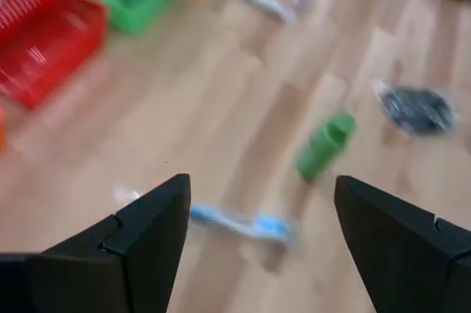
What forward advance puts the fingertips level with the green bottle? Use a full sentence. Along the gripper's pointing direction, the green bottle lies ahead of the fingertips by 7.5 inches.
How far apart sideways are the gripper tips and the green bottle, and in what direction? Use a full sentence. The side offset from the fingertips to the green bottle works out to 3.0 inches right.
